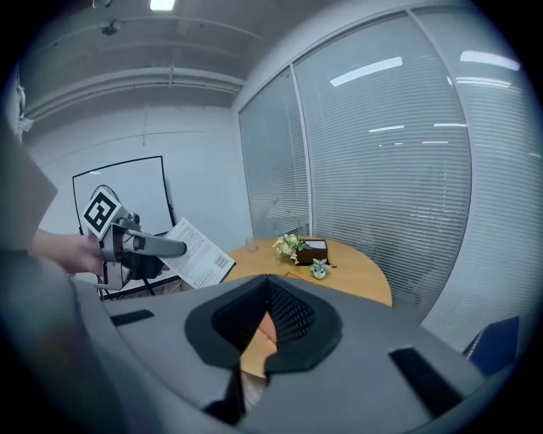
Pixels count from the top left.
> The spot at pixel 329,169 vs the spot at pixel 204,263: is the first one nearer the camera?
nope
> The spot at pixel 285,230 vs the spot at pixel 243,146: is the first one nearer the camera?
yep
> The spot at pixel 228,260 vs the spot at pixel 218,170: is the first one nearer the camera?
yep
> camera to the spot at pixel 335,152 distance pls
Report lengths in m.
0.822 m
